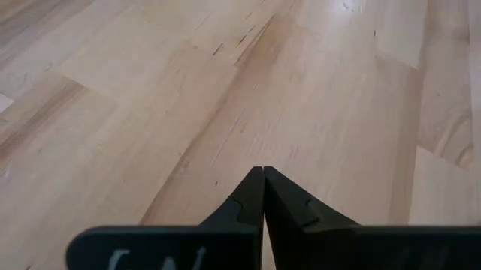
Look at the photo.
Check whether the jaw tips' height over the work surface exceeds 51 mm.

No

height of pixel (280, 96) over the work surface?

It's 0 mm up.

